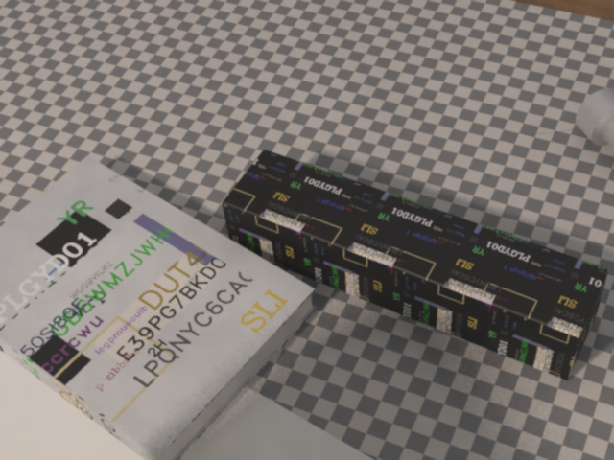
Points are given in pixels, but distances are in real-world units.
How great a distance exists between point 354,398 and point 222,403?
0.067 m

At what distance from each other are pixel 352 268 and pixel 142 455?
0.144 metres

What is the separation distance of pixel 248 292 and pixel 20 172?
7.63 inches

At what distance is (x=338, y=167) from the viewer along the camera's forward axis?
59.7 cm

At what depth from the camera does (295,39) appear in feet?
2.230

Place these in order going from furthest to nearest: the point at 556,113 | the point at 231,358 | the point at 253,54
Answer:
the point at 253,54, the point at 556,113, the point at 231,358

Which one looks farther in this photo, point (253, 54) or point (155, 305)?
point (253, 54)

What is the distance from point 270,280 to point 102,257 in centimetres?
9.7

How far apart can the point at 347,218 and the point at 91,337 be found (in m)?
0.148

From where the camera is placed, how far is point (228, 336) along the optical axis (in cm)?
49.8

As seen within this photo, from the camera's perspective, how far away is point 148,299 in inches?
20.36

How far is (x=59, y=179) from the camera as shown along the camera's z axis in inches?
22.84

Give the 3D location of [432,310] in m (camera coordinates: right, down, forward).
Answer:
(0.065, 0.042, 0.503)

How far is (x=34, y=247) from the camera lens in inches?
21.52

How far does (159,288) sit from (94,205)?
0.077m

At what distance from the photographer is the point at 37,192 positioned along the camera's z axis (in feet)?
1.973

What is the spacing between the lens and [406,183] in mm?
584

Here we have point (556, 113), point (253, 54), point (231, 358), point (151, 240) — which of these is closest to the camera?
point (231, 358)

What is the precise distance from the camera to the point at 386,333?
1.689ft

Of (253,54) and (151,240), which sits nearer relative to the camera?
(151,240)

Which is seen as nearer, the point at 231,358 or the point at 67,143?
the point at 231,358

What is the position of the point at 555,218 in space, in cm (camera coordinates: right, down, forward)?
(14.4, -0.6, 55.7)

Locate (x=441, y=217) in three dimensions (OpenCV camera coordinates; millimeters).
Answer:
(71, -7, 511)
